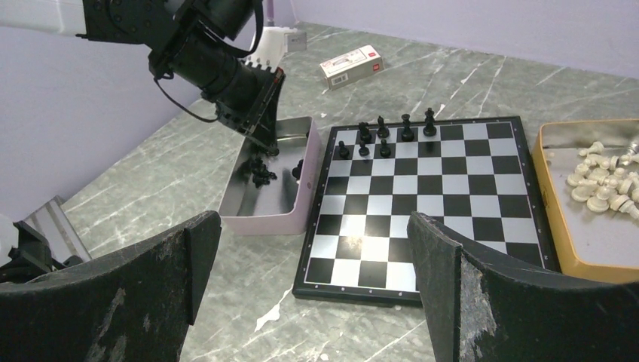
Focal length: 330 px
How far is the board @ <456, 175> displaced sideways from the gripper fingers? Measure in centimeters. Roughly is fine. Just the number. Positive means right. +18
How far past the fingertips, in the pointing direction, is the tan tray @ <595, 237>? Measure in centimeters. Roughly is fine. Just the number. 10
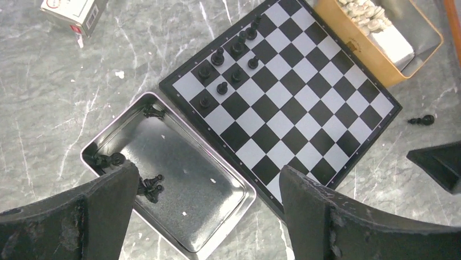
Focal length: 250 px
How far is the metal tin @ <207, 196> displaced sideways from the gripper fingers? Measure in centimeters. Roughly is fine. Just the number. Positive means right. -1
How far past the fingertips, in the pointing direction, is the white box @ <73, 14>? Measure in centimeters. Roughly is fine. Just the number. 24
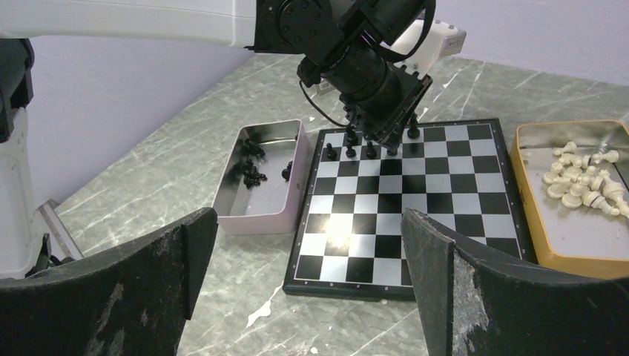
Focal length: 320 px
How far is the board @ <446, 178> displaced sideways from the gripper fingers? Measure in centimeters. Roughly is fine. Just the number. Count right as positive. +18
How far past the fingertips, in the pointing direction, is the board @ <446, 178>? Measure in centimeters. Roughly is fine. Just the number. 20
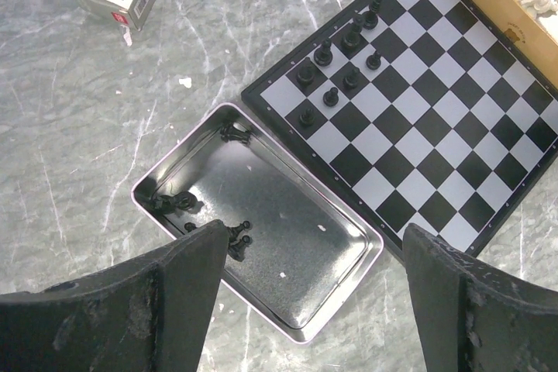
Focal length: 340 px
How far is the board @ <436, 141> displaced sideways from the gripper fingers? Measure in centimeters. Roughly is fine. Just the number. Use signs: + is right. +12
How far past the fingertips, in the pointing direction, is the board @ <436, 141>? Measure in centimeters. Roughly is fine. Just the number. 18
